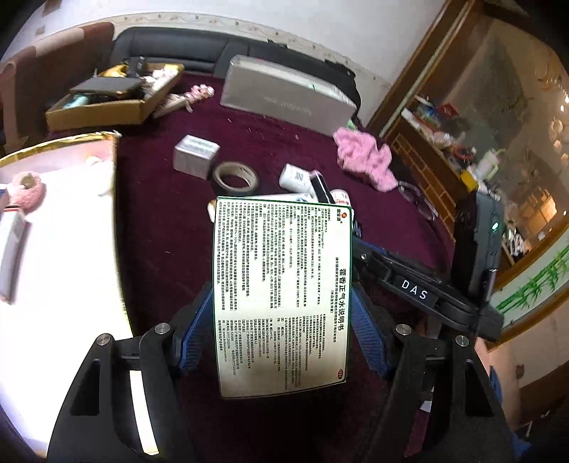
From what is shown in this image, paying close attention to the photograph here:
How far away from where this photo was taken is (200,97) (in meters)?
0.380

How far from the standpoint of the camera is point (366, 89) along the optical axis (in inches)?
57.15

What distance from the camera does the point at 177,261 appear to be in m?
0.186

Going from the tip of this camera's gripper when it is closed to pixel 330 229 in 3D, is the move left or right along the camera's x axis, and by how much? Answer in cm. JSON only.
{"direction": "right", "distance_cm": 2.4}

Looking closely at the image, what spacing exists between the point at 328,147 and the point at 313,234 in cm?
40.3

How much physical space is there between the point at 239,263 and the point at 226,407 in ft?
0.420

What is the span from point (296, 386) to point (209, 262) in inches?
5.56

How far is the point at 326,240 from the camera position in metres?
0.107

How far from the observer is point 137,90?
0.250 meters

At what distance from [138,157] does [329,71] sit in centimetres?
152.3

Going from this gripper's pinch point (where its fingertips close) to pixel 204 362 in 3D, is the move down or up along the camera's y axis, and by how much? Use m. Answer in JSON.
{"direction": "down", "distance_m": 0.067}

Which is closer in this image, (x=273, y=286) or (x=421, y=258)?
(x=273, y=286)

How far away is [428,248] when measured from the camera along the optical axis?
0.375m

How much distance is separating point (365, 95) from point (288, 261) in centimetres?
195.5

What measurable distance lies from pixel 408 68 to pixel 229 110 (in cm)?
156.8

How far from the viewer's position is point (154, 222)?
0.198 metres

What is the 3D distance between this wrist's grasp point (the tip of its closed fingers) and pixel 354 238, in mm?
100

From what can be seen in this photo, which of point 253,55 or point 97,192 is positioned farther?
point 253,55

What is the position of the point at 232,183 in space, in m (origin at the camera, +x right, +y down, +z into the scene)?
(-0.064, -0.063, 0.273)

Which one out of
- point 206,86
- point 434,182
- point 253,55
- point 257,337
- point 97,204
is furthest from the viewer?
point 253,55

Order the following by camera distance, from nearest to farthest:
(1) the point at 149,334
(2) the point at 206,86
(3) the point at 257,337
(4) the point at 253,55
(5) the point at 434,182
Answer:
(1) the point at 149,334 < (3) the point at 257,337 < (2) the point at 206,86 < (5) the point at 434,182 < (4) the point at 253,55

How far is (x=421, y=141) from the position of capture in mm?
1020

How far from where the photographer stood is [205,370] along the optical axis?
14.0cm

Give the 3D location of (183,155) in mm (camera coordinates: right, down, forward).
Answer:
(-117, -93, 231)

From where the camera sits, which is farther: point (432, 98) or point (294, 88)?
point (432, 98)

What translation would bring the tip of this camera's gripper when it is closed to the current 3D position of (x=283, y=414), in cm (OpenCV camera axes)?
(0.1, 11.6, 0.5)

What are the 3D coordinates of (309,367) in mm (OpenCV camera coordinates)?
(14, 66, 93)
